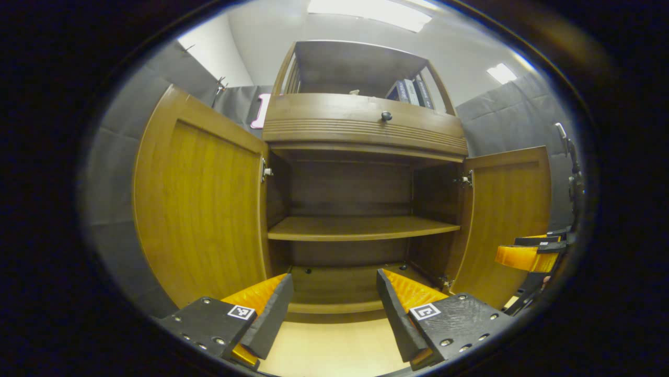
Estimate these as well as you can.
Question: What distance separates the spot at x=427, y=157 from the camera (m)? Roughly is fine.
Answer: 0.38 meters

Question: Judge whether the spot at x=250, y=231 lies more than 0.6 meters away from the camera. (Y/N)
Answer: N

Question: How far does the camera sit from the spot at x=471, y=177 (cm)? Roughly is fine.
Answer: 36 centimeters

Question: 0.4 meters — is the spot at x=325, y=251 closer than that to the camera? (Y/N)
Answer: N

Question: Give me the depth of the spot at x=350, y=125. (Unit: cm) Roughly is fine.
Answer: 36 centimeters

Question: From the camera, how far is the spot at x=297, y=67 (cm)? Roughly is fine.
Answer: 58 centimeters

